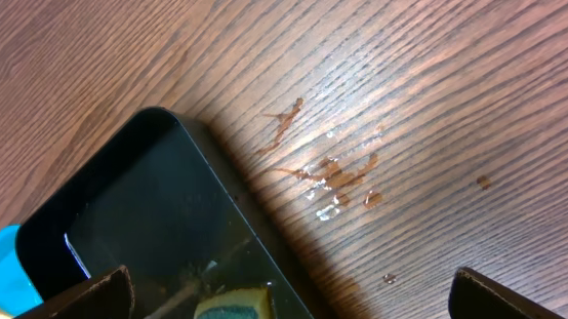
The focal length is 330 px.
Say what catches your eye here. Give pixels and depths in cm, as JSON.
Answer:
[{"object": "yellow-and-green sponge", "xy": [236, 314], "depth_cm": 22.4}, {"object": "black tray", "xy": [138, 214], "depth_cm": 26.8}]

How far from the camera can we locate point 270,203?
0.238 m

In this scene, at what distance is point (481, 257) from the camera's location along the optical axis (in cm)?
20.0

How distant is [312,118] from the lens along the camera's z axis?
0.223 metres

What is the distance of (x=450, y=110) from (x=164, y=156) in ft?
0.659

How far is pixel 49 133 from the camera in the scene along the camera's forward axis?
0.294m

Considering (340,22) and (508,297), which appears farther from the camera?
(340,22)

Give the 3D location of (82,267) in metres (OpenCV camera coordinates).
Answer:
(-0.175, 0.094, 0.289)

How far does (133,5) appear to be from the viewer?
0.255 metres

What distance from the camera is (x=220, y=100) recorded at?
0.792 feet

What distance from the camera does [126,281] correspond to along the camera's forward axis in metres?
0.095

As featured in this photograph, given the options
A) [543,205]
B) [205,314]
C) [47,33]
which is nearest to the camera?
[543,205]

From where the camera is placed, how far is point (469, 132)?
0.641 feet

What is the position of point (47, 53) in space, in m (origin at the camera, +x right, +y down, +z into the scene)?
(-0.201, -0.090, 0.285)

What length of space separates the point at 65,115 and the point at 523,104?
1.113 ft

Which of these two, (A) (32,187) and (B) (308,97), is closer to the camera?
(B) (308,97)

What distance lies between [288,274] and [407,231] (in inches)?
3.21

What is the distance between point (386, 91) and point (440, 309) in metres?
0.144
